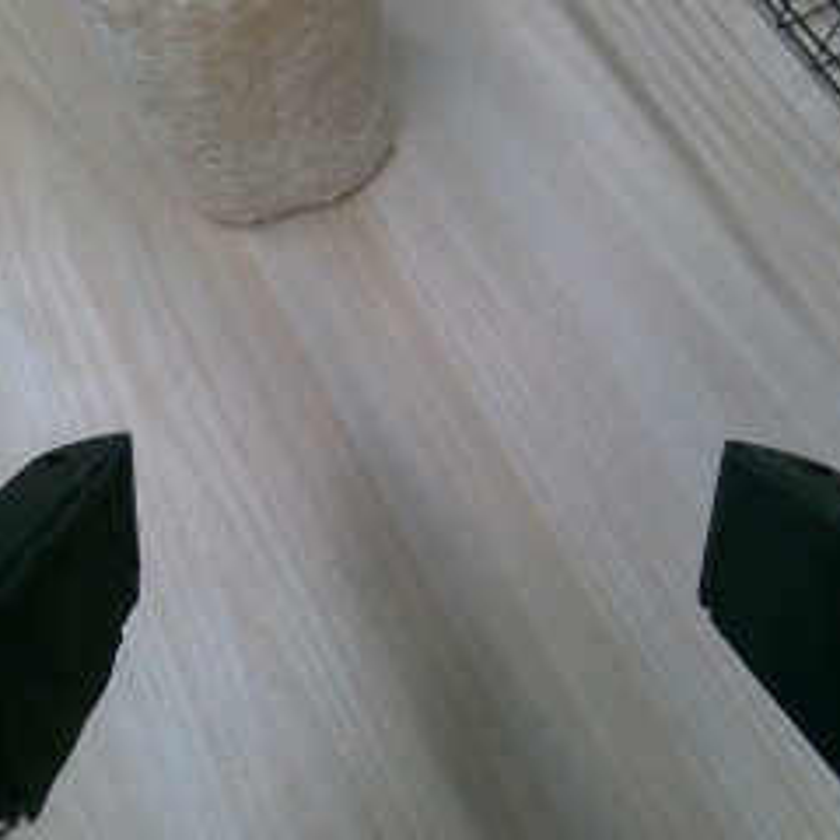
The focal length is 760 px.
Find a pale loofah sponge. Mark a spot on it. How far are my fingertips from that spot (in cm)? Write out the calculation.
Where the fingertips would meet: pixel (405, 464), depth ≈ 11.2 cm
Pale loofah sponge: pixel (250, 75), depth ≈ 13.6 cm
Forward = object depth - fingertip depth = 13.6 - 11.2 = 2.4 cm
Right of the fingertips ≈ -2.6 cm
Down from the fingertips ≈ -6.8 cm
Total distance = √(forward² + right² + down²) = √(2.4² + (-2.6)² + (-6.8)²) = 7.7 cm
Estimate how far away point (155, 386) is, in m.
0.181
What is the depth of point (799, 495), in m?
0.081
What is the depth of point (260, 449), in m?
0.175
